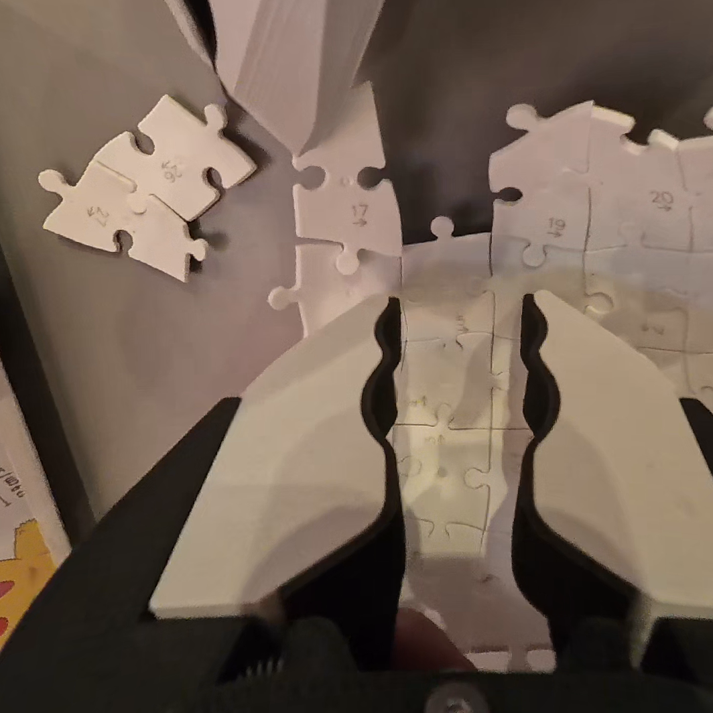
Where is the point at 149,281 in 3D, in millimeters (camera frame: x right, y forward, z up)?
(-56, 170, 22)

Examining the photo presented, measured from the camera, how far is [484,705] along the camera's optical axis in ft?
0.16

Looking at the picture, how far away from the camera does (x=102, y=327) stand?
0.18 metres

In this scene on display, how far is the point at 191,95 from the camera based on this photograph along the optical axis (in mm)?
143

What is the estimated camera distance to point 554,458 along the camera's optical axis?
76 mm

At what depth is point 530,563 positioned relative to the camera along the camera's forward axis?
0.07m

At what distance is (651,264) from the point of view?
107mm

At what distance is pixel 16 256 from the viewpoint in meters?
0.18

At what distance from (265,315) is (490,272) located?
0.07 metres

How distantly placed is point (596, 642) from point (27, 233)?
177 mm

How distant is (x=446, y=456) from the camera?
15.1cm

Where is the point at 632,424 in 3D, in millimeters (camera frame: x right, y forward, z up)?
(45, 80, -11)

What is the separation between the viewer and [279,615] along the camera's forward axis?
66 millimetres

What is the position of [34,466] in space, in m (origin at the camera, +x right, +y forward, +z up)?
(-0.094, 0.189, -0.033)
